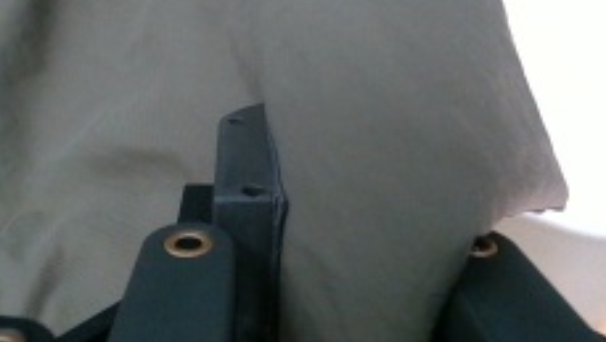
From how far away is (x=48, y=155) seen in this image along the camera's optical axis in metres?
0.157

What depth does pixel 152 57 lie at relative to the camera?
0.152 m

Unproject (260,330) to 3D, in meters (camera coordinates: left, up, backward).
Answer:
(0.006, -0.022, -0.082)

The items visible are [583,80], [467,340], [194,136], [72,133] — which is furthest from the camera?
[583,80]

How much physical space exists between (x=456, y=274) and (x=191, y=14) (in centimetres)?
9.8

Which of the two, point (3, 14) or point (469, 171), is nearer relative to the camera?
point (469, 171)

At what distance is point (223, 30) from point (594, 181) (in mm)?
229

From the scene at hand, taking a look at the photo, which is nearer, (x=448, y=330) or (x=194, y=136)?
(x=448, y=330)

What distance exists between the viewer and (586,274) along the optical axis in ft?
0.671

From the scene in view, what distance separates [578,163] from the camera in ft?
0.996

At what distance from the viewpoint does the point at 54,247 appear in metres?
0.133

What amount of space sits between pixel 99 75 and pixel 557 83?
0.268 meters

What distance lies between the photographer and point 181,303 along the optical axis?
61 mm

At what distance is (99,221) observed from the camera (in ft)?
0.457

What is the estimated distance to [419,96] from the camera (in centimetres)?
7.8

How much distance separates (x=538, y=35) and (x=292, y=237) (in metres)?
0.325

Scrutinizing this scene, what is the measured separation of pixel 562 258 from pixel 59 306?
6.21 inches

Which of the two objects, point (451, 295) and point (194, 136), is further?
point (194, 136)

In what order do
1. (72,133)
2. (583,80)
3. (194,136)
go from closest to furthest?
(194,136), (72,133), (583,80)

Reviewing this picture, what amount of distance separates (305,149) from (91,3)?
0.361 ft

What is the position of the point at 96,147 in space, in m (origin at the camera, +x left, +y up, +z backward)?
(0.056, 0.006, -0.150)

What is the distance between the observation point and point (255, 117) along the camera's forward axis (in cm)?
10.0

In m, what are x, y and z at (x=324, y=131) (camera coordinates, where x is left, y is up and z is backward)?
(-0.003, 0.006, -0.079)
